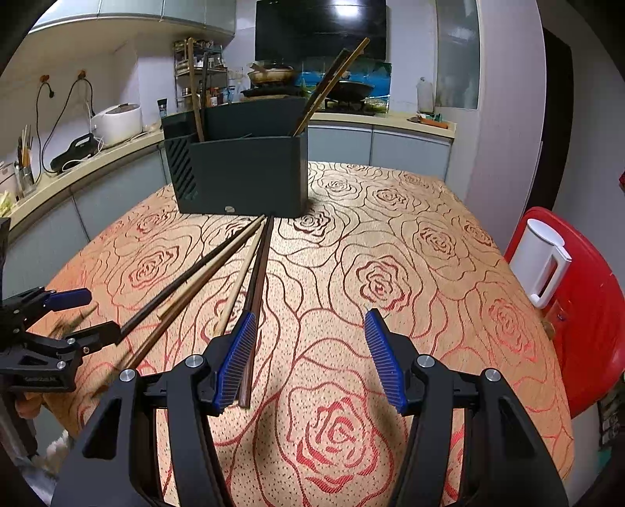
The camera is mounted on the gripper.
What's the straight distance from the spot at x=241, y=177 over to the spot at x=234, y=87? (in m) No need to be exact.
approximately 1.64 m

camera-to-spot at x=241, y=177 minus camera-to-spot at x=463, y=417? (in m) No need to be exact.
approximately 0.19 m

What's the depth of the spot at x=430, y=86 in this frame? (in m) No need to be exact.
approximately 1.07 m

